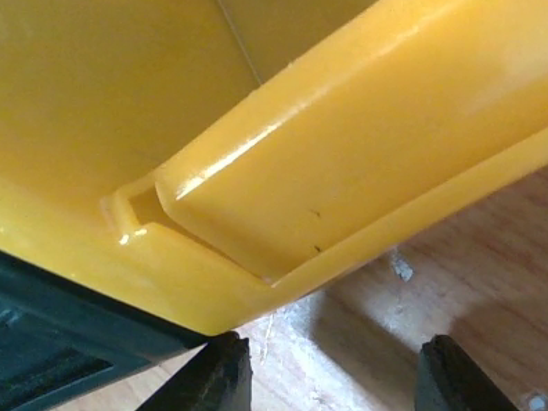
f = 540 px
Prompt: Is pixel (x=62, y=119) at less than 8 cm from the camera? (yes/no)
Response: Yes.

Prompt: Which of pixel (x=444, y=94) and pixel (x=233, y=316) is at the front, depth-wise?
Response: Pixel (x=444, y=94).

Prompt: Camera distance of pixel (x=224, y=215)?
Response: About 6.1 cm.

